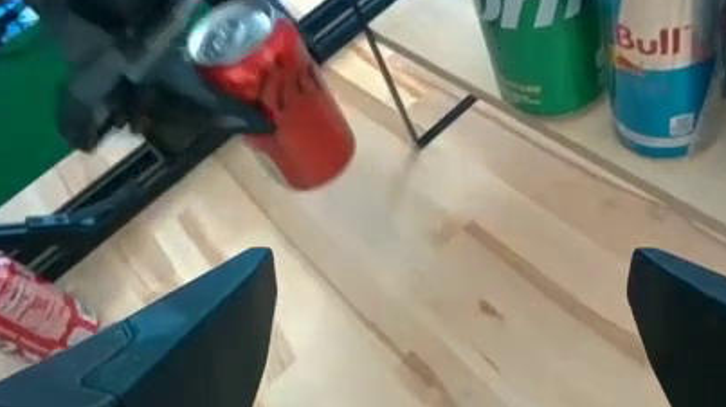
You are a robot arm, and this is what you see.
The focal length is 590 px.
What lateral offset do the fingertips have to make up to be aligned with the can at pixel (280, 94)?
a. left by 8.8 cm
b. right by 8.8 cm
a
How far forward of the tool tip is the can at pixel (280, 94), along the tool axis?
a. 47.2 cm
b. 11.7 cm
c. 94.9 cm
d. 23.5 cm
d
